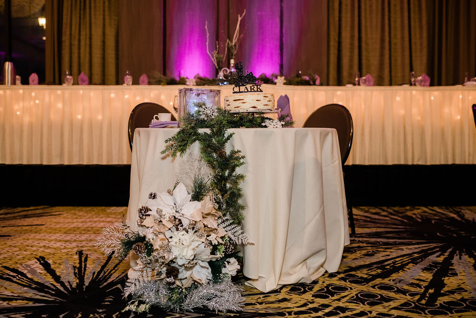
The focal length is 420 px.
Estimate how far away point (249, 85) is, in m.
2.07
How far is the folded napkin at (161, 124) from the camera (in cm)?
230.9
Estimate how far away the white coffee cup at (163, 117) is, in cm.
249.8
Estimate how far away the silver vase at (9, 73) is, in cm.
458.6
